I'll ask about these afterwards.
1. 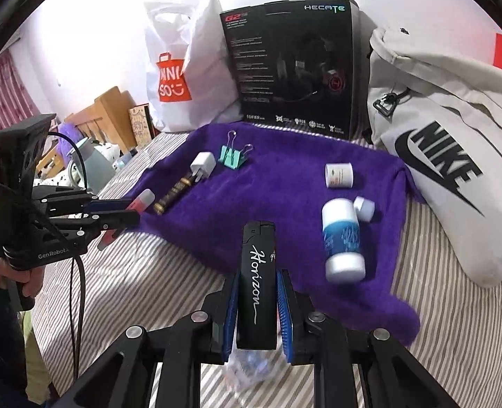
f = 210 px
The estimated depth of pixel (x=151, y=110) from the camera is 45.4cm.
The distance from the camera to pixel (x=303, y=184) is 26.8cm.
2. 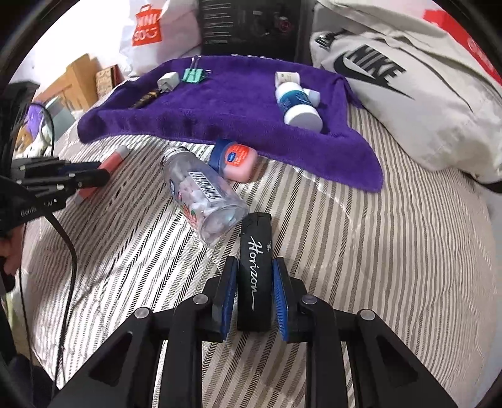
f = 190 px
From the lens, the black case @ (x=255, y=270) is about 11.1cm away.
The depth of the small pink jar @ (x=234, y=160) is 15.0cm.
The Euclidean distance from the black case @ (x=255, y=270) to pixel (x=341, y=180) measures 11.1cm.
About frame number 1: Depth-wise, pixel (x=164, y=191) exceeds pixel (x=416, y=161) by 11.6cm.
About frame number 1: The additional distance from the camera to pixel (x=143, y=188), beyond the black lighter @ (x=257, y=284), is 17.9cm.
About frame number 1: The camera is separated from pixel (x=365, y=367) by 5.1cm.
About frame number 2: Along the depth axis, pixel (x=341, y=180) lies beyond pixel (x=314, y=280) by 3.8cm.
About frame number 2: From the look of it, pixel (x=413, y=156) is 18.6cm from the camera.
